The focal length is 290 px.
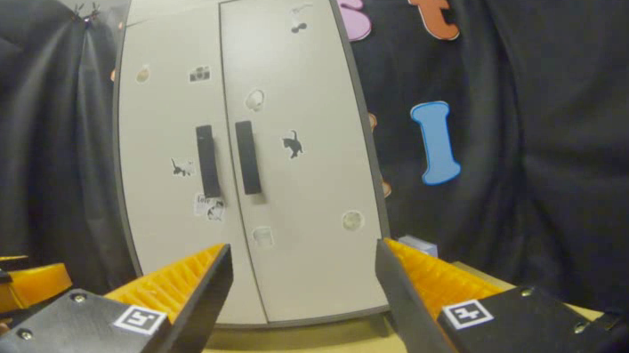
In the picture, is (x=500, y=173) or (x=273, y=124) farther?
(x=500, y=173)

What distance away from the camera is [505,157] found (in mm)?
939

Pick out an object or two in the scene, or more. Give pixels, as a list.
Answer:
- cabinet [250,140]

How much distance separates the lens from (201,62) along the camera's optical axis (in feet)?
1.716

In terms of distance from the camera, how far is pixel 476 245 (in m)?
0.983

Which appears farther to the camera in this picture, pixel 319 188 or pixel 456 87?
pixel 456 87

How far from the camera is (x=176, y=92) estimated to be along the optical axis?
526 mm

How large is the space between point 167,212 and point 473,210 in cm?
99.1

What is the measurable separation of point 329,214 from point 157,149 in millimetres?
377

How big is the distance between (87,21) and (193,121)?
0.847m

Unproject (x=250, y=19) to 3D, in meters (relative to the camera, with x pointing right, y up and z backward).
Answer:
(-0.140, 0.386, -0.523)

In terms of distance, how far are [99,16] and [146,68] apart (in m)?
0.630

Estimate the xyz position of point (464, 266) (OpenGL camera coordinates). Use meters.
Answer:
(0.581, -0.423, -0.963)

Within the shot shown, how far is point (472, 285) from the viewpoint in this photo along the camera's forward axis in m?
0.099

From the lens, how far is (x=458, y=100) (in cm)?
92.2

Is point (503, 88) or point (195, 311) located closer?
point (195, 311)

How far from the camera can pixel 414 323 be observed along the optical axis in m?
0.094

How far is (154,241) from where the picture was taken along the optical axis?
20.52 inches
